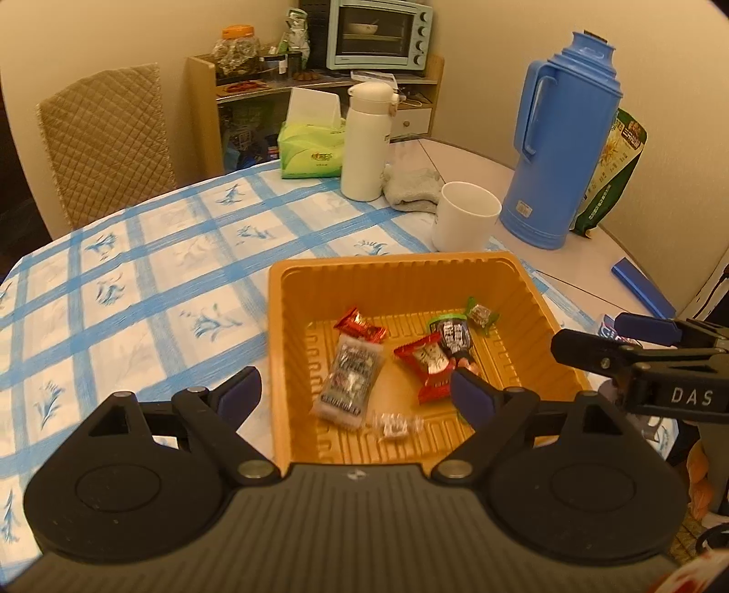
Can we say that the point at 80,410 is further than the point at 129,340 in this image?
No

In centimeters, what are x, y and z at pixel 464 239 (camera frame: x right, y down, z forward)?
(13.9, -6.3, 41.6)

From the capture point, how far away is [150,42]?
790 millimetres

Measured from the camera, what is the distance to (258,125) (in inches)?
49.45

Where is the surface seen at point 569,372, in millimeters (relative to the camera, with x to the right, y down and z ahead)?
(201, 79, 268)

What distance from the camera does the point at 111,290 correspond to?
0.361 m

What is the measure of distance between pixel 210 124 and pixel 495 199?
0.875m

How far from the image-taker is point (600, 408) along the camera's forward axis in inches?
2.83

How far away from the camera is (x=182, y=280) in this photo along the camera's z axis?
0.385 meters

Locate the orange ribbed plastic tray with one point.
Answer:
(283, 319)

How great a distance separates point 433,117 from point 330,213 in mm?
1064

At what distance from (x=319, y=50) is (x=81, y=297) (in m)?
1.088

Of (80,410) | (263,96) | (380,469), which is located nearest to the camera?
(380,469)

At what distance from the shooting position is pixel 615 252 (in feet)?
1.744

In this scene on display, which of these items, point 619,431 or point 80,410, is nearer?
point 619,431

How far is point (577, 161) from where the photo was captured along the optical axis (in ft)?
1.317

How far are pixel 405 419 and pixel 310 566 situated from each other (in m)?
0.263

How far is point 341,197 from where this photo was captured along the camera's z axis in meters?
0.540
